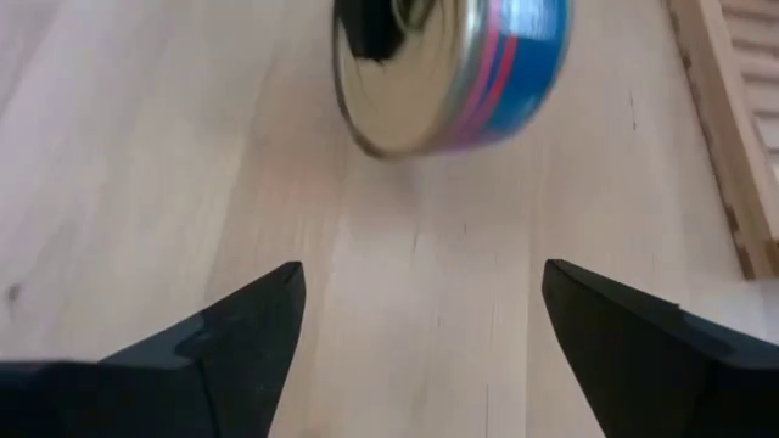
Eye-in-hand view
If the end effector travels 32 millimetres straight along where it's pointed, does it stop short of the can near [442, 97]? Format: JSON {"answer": false}
